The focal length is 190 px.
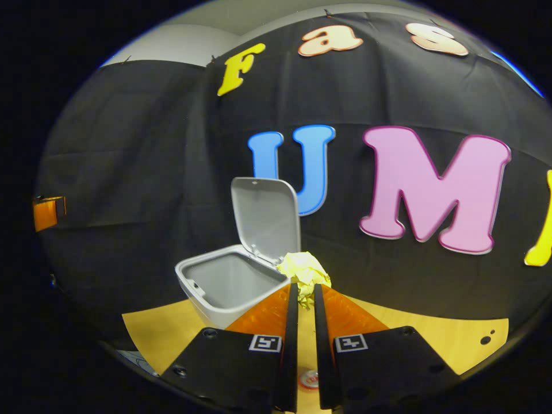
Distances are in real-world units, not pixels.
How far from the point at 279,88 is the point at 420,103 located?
17.37 inches

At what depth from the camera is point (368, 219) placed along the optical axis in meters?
0.411

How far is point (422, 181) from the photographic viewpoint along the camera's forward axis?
11.60 inches

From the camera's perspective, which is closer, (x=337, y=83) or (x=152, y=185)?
(x=337, y=83)

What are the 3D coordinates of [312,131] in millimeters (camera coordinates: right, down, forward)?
(94, -235, 463)

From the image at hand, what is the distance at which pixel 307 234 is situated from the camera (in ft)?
1.866

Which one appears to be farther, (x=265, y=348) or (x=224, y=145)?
(x=224, y=145)

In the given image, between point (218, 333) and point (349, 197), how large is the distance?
0.443 m

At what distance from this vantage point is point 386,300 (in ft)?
1.386

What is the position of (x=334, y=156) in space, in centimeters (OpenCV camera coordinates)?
(14.6, -15.0, 44.1)

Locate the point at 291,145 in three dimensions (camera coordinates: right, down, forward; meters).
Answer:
(0.043, -0.207, 0.521)

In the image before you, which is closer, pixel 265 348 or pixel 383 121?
pixel 265 348

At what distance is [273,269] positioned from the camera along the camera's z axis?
0.347m

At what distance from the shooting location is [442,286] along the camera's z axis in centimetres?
28.4

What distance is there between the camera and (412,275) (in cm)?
35.0

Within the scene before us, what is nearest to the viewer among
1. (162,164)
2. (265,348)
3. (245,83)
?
(265,348)

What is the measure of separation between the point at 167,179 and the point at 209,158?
0.219m

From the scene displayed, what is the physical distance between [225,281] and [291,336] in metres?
0.389

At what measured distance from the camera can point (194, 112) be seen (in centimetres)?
69.3

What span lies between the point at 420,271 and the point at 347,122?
468 mm

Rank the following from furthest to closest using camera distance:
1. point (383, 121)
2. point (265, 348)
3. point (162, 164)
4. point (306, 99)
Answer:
point (162, 164), point (306, 99), point (383, 121), point (265, 348)

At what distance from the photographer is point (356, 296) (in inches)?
19.93

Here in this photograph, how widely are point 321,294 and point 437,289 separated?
0.463 meters
